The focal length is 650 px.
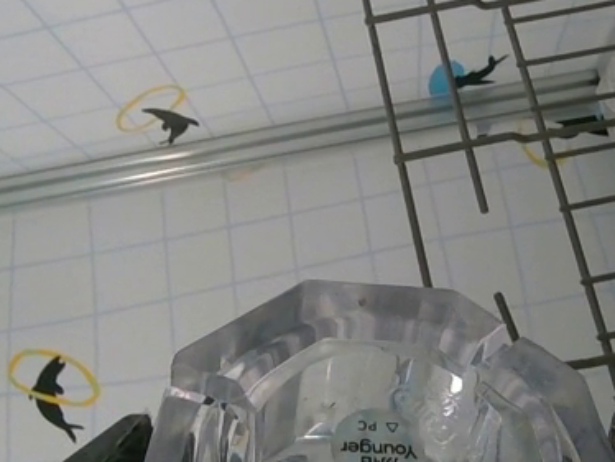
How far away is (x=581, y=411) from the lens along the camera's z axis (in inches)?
3.20

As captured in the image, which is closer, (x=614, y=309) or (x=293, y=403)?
(x=293, y=403)

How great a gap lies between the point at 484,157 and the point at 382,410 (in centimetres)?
70.2

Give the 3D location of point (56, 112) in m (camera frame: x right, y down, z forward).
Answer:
(-0.259, -0.123, 0.690)

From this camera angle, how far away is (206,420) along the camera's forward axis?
82 millimetres

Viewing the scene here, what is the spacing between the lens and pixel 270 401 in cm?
8.8

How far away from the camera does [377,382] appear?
0.292 feet

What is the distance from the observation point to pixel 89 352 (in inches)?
30.00

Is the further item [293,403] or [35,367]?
[35,367]

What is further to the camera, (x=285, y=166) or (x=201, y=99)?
(x=285, y=166)

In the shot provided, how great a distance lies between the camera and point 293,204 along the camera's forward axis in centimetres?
77.3

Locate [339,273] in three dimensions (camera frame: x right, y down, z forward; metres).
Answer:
(0.038, 0.049, 0.740)

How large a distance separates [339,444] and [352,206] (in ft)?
2.226

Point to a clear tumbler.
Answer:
(387, 459)

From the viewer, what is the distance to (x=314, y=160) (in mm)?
784

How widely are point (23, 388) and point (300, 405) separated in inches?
29.98

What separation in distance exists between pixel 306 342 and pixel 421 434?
0.020 m

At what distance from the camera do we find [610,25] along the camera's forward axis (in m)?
0.619
